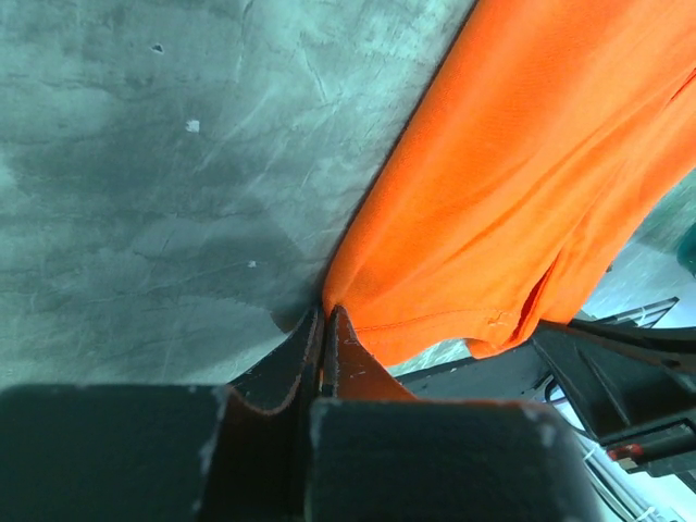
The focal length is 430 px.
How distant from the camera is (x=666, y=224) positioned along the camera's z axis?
0.325 metres

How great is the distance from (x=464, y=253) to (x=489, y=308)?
57 mm

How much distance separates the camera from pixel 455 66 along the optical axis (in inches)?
4.25

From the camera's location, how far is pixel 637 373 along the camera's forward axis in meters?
0.242

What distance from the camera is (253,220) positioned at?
11.0 cm

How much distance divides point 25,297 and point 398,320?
0.124m

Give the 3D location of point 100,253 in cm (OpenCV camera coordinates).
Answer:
(-5.4, -0.2, 9.3)

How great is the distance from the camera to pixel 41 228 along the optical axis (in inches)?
3.27

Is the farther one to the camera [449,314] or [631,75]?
[449,314]

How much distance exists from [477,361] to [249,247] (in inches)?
8.67

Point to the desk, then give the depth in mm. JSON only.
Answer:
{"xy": [163, 250], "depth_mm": 101}

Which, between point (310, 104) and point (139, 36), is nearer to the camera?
point (139, 36)

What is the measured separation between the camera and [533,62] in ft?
0.391

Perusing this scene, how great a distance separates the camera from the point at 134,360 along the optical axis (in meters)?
0.120

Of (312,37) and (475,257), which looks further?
(475,257)

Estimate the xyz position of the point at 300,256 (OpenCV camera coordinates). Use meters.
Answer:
(-0.014, -0.002, 0.128)

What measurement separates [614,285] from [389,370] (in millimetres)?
258

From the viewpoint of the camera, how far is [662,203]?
11.24 inches
